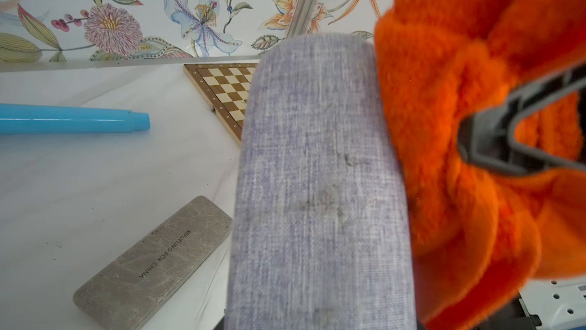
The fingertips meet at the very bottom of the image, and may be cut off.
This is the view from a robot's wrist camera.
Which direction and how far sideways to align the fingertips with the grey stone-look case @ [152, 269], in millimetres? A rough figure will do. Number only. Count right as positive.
-186

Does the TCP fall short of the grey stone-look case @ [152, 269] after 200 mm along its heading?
nope

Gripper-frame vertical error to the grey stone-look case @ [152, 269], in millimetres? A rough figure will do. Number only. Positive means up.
-107

